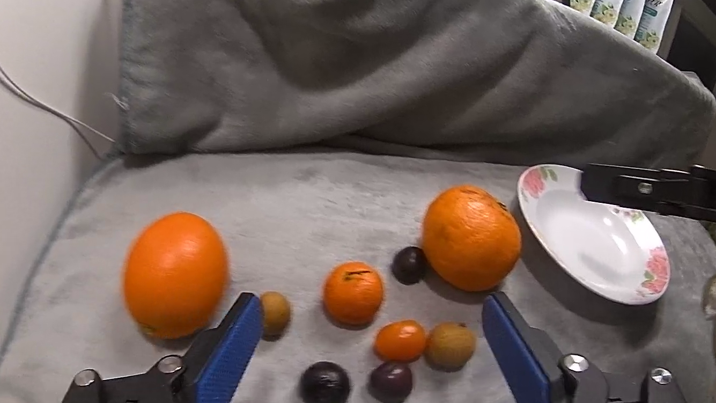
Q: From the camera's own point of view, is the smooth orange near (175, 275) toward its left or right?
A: left
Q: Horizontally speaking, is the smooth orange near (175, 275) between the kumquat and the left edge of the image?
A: yes
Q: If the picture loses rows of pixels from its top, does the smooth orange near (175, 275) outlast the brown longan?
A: no
